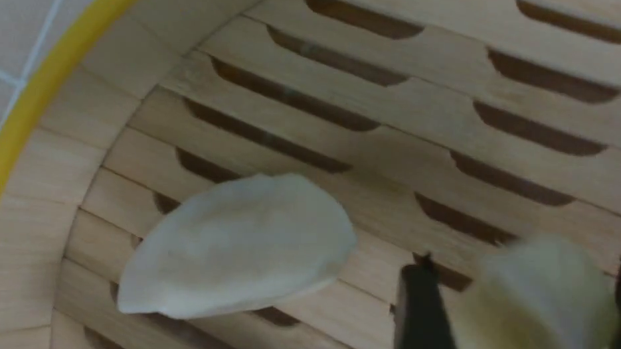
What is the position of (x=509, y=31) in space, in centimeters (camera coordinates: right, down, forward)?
(5.1, -3.7, 15.7)

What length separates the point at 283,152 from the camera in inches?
6.65

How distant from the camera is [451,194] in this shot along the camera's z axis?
0.514ft

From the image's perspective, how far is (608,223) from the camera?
5.79 inches

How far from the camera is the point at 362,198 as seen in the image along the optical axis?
0.535 ft

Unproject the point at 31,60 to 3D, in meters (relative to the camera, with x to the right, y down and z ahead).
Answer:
(-0.108, -0.044, 0.229)

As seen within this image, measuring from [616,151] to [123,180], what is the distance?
13.1 cm

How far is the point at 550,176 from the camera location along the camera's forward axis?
0.15m

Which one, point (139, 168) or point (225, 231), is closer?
point (225, 231)

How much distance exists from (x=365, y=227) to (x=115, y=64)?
7.9cm

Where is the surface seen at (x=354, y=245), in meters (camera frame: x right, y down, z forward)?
(0.012, 0.019, 0.160)

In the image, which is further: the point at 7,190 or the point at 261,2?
the point at 261,2

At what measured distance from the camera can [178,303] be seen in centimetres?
15.2

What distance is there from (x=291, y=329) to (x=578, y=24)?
109mm

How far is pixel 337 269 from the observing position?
15.6 cm

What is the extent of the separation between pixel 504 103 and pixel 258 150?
0.219 feet

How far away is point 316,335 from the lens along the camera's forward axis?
159mm

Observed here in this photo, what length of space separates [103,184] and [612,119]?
0.14 metres

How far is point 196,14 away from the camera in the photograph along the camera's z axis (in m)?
0.17

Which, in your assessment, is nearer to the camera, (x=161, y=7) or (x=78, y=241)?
(x=161, y=7)

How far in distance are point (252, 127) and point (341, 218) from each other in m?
0.04
